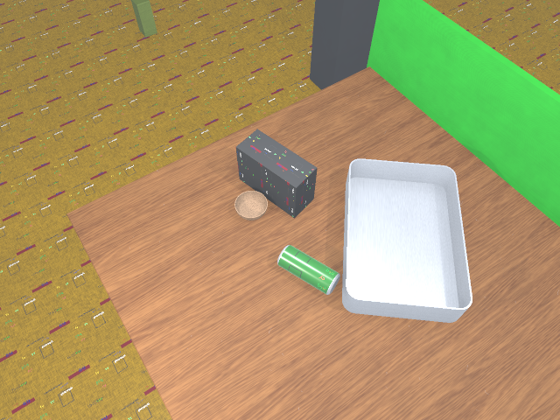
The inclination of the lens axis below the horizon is 57°.
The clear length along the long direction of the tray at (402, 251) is 36 cm.
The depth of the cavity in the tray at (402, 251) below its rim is 7 cm.
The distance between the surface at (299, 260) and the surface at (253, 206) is 21 cm.
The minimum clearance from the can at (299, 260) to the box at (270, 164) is 9 cm.
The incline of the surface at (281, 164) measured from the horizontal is 0°.
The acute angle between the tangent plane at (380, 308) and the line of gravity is 0°.
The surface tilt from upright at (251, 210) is 90°.
